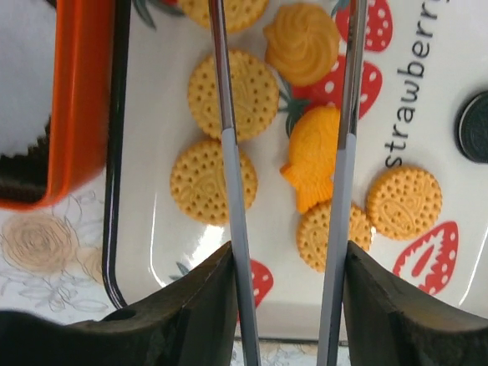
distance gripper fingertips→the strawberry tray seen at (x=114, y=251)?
4.4 in
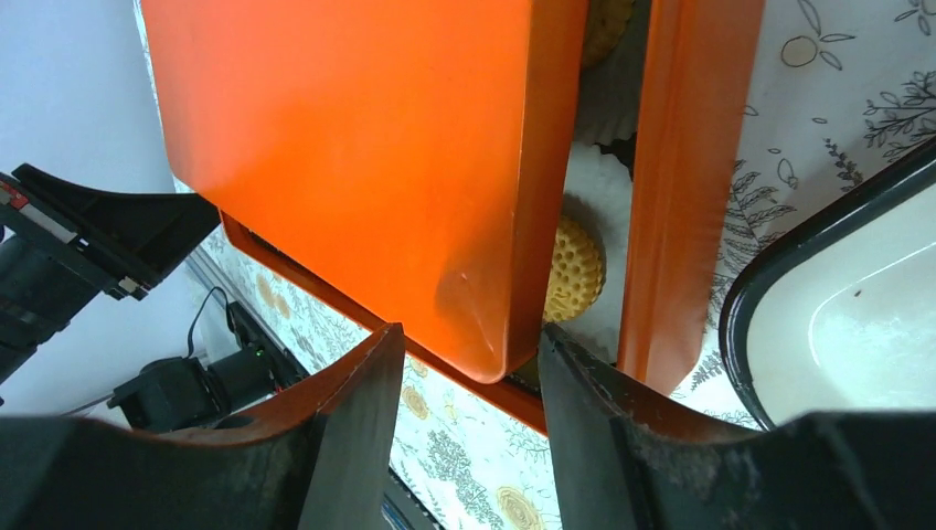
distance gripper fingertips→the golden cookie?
2.6 in
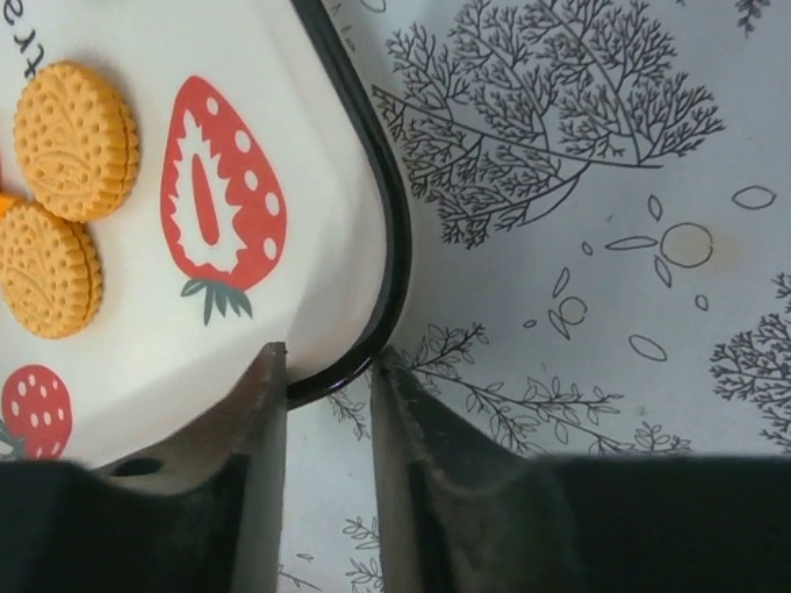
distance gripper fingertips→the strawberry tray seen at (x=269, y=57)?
3.1 in
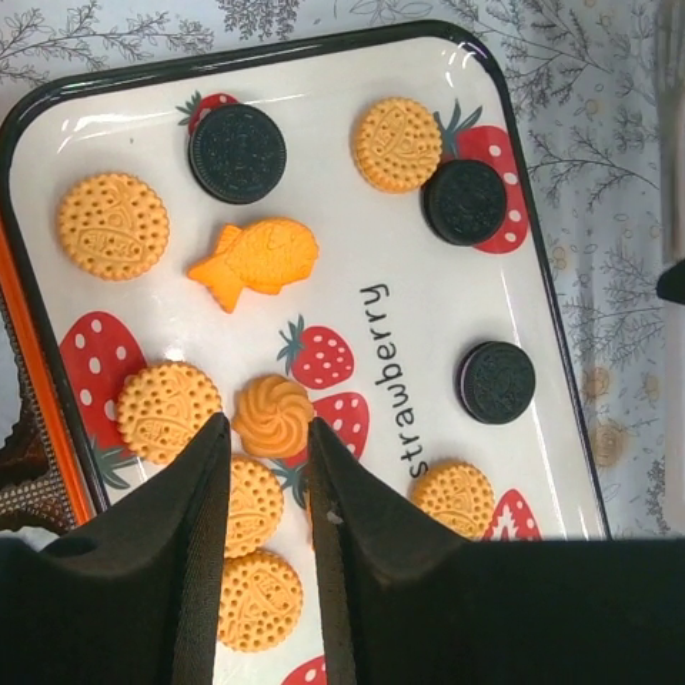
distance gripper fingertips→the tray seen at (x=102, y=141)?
7.5 in
